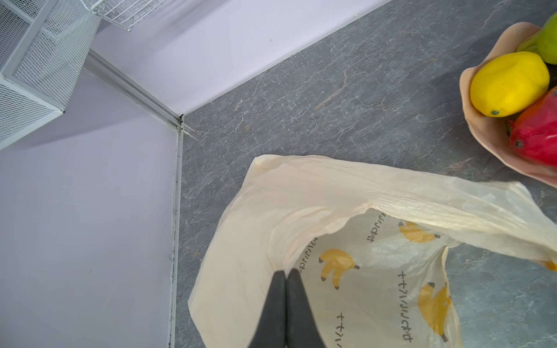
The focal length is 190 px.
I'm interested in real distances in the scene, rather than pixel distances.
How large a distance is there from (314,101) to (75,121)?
1.732ft

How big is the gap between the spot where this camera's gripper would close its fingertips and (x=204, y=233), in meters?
0.413

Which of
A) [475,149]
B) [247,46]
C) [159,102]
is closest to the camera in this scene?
[475,149]

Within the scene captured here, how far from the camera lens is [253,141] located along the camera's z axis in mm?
492

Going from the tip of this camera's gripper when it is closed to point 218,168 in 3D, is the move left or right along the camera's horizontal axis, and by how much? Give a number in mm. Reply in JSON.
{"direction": "left", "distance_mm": 162}

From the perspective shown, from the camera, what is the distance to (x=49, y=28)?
295 millimetres

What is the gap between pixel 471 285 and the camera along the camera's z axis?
258 millimetres

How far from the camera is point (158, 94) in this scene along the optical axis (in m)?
0.601

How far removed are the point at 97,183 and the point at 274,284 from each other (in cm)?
52.5

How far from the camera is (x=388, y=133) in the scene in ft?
1.208

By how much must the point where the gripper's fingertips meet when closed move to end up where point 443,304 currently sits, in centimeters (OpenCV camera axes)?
(21.0, 10.9, 15.8)

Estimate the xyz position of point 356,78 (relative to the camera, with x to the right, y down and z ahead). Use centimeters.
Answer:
(16.9, -19.6, 43.7)

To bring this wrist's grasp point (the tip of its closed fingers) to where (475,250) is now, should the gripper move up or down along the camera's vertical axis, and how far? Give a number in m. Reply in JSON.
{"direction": "down", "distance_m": 0.051}

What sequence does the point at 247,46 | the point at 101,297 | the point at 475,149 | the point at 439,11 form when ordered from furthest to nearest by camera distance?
the point at 247,46, the point at 439,11, the point at 101,297, the point at 475,149

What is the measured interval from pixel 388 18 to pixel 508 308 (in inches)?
21.27

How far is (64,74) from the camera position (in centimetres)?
28.3

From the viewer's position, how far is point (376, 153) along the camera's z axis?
14.35 inches

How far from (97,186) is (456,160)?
2.257ft

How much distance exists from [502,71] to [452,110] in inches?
3.59

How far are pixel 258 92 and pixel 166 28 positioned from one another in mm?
250

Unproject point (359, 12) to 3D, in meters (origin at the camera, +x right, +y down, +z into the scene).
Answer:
(0.199, -0.379, 0.497)

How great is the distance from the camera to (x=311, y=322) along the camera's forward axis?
6.5 cm

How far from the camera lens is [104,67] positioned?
0.493 metres

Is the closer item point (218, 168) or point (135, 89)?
point (218, 168)

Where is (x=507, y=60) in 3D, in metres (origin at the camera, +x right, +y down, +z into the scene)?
(0.294, -0.136, 0.254)

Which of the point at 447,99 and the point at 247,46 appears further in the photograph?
the point at 247,46

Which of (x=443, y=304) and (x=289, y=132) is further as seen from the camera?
(x=289, y=132)
